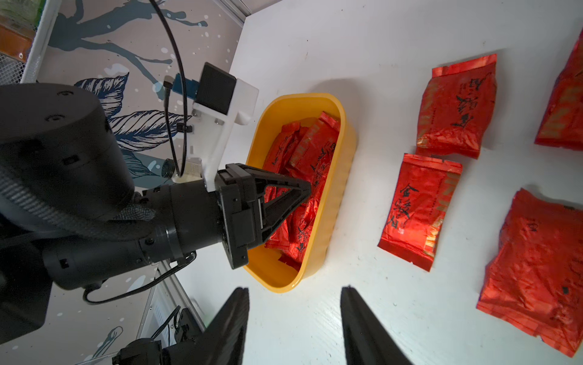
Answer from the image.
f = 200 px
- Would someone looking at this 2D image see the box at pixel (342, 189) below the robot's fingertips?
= no
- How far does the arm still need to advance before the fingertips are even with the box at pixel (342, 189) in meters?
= 0.181
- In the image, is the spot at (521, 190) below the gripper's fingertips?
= no
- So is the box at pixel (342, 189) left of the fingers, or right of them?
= right
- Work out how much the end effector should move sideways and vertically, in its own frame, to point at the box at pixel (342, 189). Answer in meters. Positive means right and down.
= 0.066, 0.046
